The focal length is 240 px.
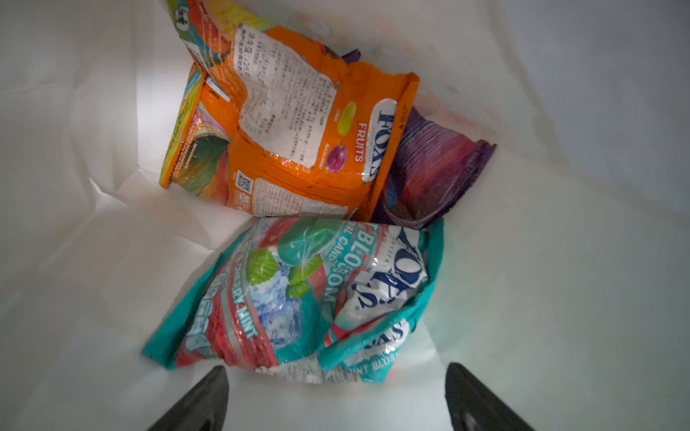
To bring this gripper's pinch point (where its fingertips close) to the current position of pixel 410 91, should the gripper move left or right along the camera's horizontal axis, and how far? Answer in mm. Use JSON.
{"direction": "right", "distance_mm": 45}

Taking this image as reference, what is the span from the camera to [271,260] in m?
0.150

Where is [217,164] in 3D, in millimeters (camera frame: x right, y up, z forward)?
(-86, 45, 173)

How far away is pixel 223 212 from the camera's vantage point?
0.188 m

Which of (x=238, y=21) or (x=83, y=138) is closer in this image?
(x=238, y=21)

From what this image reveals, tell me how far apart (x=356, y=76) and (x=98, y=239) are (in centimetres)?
18.6

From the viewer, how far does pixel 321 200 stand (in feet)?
0.552

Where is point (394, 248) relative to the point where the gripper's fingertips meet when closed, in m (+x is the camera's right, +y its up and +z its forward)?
(0.038, 0.040, 0.066)

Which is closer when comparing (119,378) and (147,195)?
(119,378)

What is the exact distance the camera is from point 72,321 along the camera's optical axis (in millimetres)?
131

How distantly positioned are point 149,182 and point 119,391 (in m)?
0.124

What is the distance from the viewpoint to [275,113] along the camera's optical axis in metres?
0.153

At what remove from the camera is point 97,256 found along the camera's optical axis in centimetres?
14.6

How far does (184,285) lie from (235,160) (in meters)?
0.085

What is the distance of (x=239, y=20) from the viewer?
0.132 metres

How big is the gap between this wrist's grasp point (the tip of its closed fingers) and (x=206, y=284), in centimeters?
11.3

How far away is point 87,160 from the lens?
163 mm

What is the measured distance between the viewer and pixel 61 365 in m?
0.123

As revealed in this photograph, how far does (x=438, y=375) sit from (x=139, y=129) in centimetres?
30.2

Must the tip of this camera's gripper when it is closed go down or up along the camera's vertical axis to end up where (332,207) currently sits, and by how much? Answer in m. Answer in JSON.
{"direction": "up", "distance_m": 0.066}

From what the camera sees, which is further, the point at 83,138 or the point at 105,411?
the point at 83,138

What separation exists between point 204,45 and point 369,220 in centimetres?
14.5

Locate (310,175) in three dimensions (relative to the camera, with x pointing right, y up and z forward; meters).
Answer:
(-0.018, 0.035, 0.161)

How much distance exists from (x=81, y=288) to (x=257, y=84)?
0.494 ft

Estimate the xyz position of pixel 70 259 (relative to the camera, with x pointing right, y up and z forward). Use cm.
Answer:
(-15.6, -1.5, 14.1)
